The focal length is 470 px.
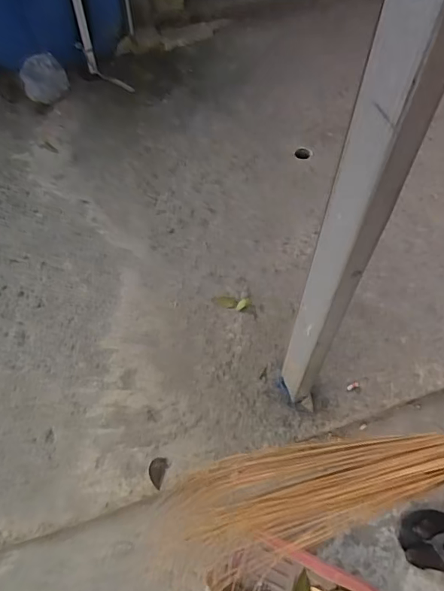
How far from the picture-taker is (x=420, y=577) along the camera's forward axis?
2.912ft

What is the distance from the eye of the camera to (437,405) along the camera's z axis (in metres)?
1.064

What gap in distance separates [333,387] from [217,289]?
38.5 centimetres

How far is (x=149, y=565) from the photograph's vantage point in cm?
89.7

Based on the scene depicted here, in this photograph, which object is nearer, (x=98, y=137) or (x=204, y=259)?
(x=204, y=259)

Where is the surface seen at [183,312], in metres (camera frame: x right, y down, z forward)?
(-0.097, 0.043, 1.170)

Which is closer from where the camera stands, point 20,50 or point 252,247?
point 252,247

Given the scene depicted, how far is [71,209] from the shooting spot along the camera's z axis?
139.1 centimetres

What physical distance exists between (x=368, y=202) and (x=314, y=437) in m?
0.640

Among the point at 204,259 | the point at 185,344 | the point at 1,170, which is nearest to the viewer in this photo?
the point at 185,344

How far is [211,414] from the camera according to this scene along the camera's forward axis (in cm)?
104.2

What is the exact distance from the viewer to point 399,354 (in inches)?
43.84

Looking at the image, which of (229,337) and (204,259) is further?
(204,259)

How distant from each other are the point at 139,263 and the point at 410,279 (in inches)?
28.58

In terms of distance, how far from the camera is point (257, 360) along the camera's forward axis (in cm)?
111.7

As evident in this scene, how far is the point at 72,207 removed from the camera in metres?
1.394

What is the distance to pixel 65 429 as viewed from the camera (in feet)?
3.381

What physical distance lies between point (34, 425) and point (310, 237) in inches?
33.41

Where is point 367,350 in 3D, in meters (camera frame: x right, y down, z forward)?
(0.354, 0.133, 1.132)

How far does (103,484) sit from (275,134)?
47.86 inches

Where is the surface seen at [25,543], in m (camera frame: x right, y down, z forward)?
(-0.387, 0.490, 0.920)

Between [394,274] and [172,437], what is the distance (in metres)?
0.717

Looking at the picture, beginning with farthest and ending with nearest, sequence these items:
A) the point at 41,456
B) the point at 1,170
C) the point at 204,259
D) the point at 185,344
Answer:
the point at 1,170 > the point at 204,259 > the point at 185,344 > the point at 41,456
